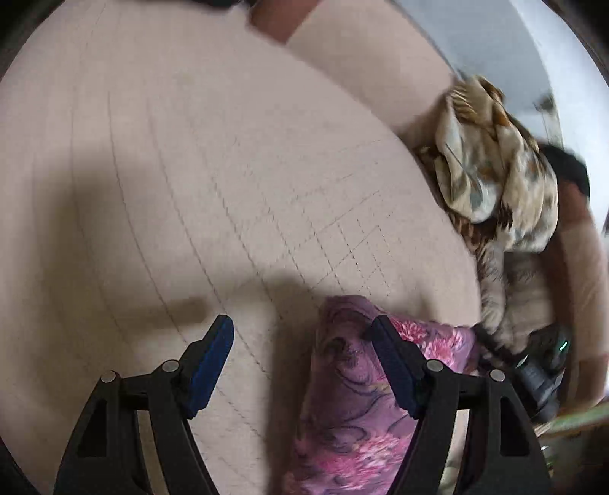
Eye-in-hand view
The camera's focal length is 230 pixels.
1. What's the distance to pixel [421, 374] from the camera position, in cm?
6.6
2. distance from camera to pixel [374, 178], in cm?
28.3
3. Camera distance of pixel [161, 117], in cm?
13.3
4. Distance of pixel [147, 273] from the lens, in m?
0.110
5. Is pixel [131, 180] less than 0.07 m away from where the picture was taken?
no
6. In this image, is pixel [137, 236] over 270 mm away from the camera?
no
